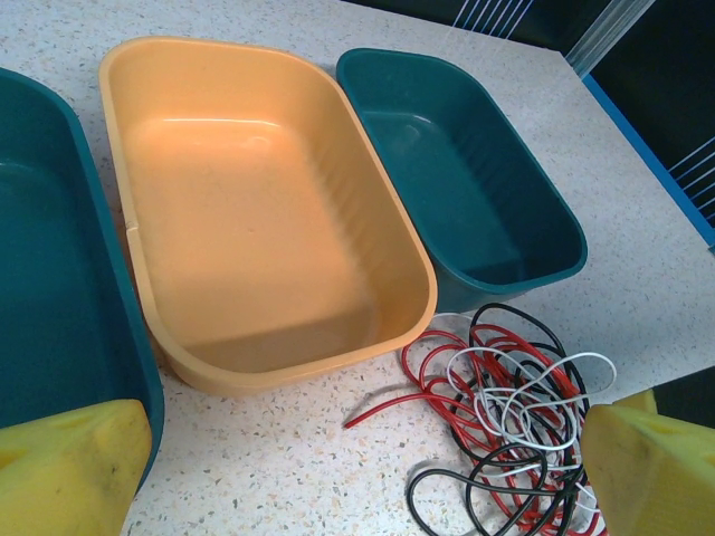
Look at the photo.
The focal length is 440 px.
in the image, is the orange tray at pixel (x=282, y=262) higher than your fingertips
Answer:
Yes.
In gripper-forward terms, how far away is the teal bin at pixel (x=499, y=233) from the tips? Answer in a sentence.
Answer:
The remaining forward travel before the fingers are even with the teal bin at pixel (x=499, y=233) is 31.3cm.
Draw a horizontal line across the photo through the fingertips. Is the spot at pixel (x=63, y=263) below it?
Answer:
No.
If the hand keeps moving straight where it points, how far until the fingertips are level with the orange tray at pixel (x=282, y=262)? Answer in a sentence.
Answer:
Ignoring sideways offset, the orange tray at pixel (x=282, y=262) is ahead of the fingertips along the gripper's axis by 20.3cm.
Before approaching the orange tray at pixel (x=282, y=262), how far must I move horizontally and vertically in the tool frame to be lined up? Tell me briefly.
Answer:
Shift 5.8cm left and 6.2cm down.
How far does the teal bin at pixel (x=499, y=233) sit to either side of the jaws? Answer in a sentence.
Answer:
Measured left/right from the fingertips, the teal bin at pixel (x=499, y=233) sits 12.7cm right.
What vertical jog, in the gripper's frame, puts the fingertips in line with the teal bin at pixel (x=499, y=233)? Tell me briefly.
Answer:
Move 8.5cm down.
